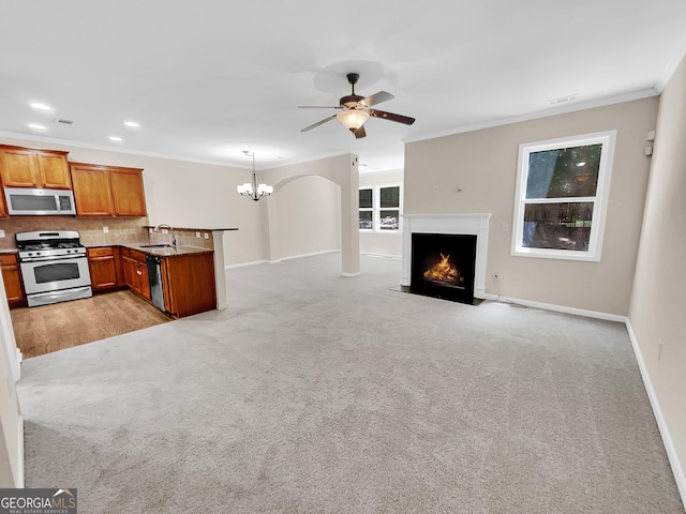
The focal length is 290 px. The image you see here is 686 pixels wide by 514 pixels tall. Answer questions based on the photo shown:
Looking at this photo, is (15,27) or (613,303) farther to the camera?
(613,303)

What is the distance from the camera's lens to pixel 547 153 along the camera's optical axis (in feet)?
13.6

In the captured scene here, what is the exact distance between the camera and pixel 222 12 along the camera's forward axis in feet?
6.48

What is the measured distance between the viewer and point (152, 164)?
6137 millimetres

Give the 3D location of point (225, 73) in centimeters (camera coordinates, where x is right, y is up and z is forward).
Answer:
(-115, 180, 280)

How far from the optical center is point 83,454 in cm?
173

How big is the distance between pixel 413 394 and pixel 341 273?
15.0ft

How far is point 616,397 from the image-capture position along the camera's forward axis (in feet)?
7.27

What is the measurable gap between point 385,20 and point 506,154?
310 cm

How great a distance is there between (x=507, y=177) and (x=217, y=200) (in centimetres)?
644

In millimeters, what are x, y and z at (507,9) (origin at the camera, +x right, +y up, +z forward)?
(1132, 1706, 1967)

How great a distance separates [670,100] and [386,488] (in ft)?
13.9

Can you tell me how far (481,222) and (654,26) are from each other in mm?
2698

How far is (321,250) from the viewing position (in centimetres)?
1007

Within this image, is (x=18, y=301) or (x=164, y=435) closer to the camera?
(x=164, y=435)

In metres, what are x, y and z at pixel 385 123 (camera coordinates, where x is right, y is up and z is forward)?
(0.64, 2.03, 4.35)

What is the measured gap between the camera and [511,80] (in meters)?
3.03

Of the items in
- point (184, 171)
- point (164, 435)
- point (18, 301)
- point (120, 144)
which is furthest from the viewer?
point (184, 171)

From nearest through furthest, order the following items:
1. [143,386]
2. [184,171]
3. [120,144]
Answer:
[143,386] < [120,144] < [184,171]

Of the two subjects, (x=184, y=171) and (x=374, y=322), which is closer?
(x=374, y=322)

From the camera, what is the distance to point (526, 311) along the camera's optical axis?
4141 mm

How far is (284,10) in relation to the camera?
6.42 ft

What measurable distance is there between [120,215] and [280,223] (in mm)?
3885
